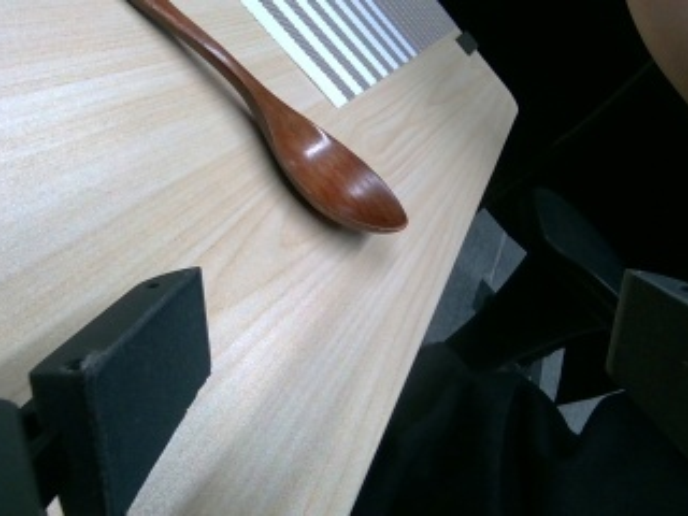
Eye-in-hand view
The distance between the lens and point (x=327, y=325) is 16.1 centimetres.
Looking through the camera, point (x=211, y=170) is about 16.1 centimetres away.
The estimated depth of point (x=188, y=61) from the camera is 18.1 centimetres.
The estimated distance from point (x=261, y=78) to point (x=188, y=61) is 3.5 centimetres.
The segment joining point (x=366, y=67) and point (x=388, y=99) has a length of 2.4 centimetres.
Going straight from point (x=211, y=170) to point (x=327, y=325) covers 6.6 centimetres.
